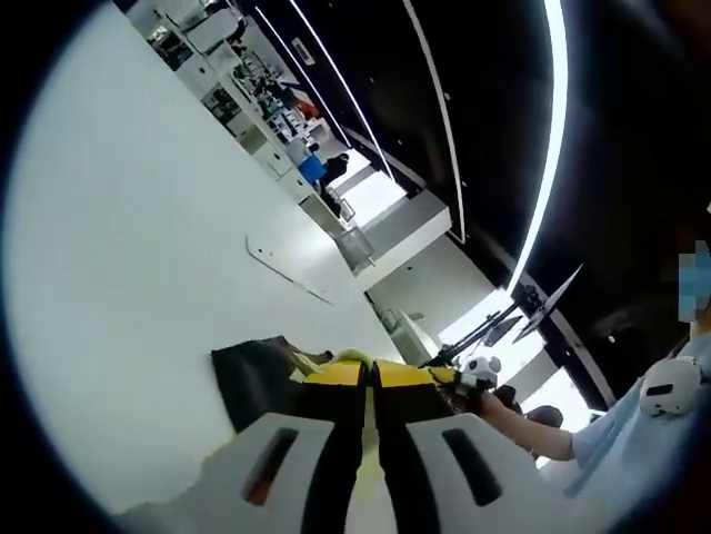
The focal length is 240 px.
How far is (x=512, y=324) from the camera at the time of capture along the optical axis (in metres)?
1.505

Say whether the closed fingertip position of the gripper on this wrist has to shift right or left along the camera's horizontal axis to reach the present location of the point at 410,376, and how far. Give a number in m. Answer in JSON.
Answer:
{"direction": "right", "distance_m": 0.022}

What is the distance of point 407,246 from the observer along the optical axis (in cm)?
453.6

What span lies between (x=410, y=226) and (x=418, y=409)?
4.494 m

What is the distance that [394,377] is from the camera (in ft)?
0.315

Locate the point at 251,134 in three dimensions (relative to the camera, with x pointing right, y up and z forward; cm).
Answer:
(-134.6, 148.5, 220.5)

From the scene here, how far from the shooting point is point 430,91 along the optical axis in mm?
2487

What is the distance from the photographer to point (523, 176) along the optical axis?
7.497ft

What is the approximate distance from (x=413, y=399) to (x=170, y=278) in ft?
0.765

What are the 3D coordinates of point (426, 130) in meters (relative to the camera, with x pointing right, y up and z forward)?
(0.974, 2.135, 3.327)

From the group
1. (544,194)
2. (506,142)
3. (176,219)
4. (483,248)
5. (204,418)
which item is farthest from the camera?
(483,248)

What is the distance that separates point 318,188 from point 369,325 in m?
2.215

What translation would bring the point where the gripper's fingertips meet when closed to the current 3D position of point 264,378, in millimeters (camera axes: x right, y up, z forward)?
(-100, -68, 74)

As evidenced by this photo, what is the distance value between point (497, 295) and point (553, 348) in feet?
5.982

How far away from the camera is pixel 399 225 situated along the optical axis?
14.839 ft

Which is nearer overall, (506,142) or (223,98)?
(506,142)

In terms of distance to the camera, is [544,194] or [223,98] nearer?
[544,194]

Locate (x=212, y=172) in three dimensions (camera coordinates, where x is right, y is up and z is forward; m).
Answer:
(-0.320, 0.183, 0.385)

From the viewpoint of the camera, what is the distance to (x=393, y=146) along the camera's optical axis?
186.11 inches

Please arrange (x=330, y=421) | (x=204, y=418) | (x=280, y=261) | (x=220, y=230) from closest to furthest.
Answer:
(x=330, y=421) < (x=204, y=418) < (x=220, y=230) < (x=280, y=261)

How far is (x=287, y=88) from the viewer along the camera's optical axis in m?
3.991

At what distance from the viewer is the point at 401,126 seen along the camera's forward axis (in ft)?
12.497

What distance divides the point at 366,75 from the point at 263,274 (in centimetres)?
445.6

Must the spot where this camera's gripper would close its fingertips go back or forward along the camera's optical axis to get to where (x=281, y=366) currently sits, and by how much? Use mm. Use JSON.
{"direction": "forward", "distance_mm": 112}

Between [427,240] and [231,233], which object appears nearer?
[231,233]

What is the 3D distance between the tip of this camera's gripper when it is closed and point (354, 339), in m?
0.453

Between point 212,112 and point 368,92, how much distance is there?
9.776ft
